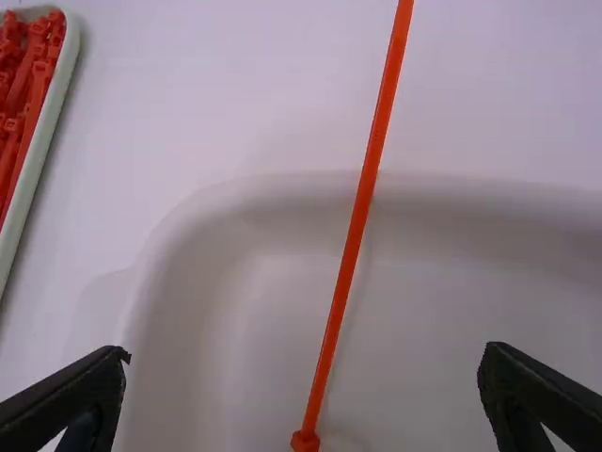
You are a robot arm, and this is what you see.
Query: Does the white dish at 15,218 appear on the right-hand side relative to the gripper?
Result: no
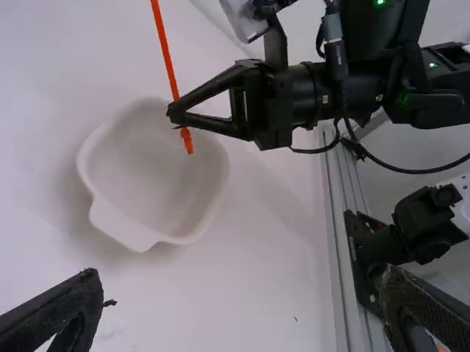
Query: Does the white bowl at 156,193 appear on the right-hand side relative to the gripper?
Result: no
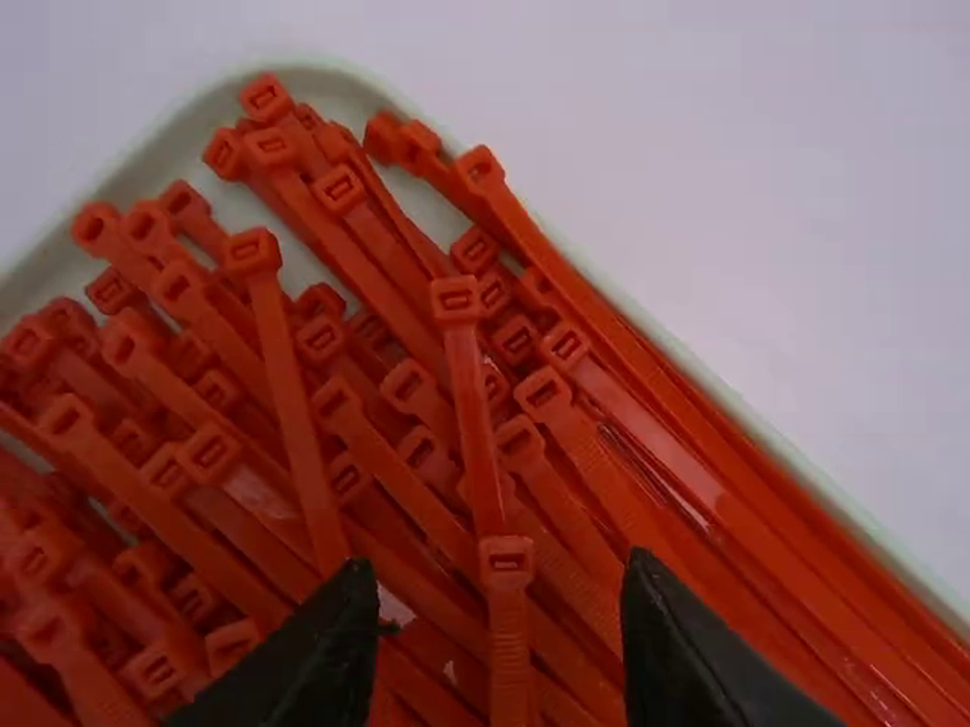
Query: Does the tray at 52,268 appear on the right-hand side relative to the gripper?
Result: no
